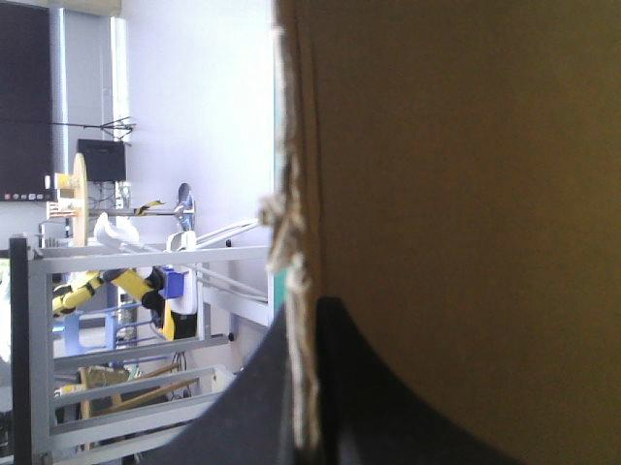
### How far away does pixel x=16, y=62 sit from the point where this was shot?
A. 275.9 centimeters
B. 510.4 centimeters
B

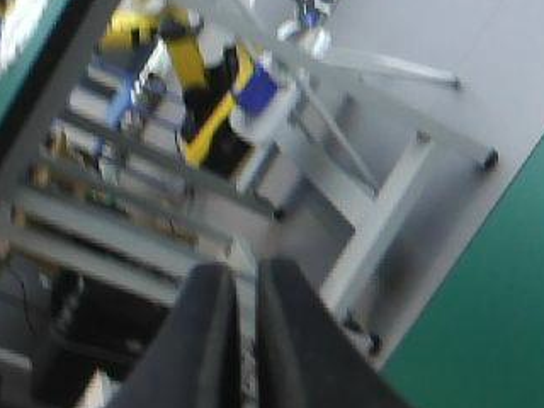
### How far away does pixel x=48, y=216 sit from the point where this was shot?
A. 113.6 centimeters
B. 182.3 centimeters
B

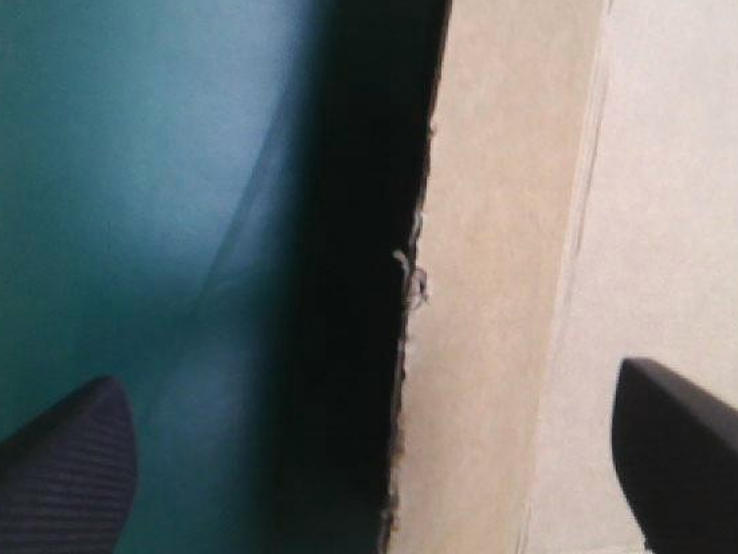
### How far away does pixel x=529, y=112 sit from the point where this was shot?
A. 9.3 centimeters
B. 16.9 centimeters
B

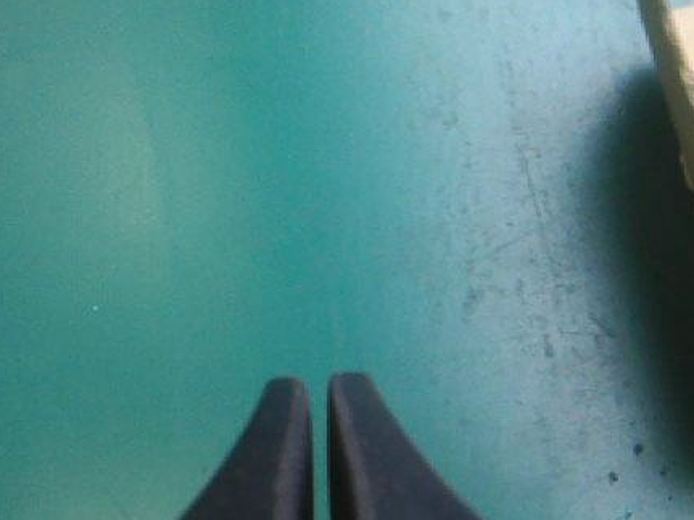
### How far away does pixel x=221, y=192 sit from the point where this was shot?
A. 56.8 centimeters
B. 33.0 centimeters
B

